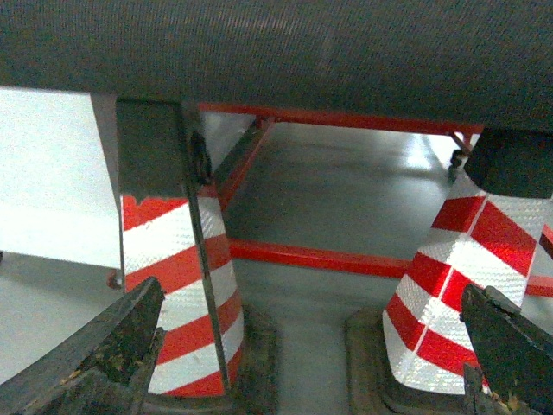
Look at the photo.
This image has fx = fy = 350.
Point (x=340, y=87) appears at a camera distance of 16.1 centimeters.
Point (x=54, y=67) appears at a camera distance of 17.9 centimeters.
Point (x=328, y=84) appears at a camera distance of 16.0 centimeters.
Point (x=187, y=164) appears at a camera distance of 47.3 centimeters.
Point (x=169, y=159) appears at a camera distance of 46.4 centimeters.
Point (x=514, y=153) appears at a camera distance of 49.9 centimeters.
